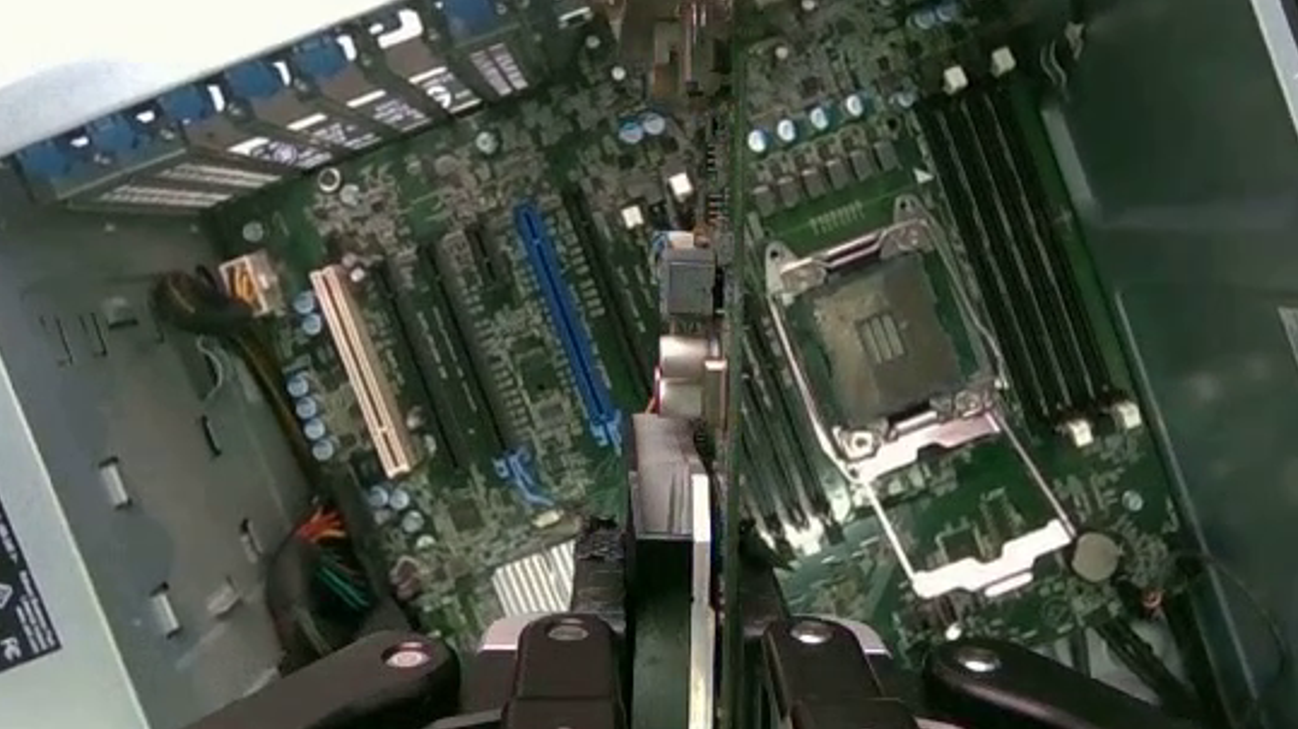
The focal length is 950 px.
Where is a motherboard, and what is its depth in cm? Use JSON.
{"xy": [952, 472], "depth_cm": 38.1}
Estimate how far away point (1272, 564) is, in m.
0.333
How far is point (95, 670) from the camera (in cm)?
23.7
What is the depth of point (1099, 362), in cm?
38.0
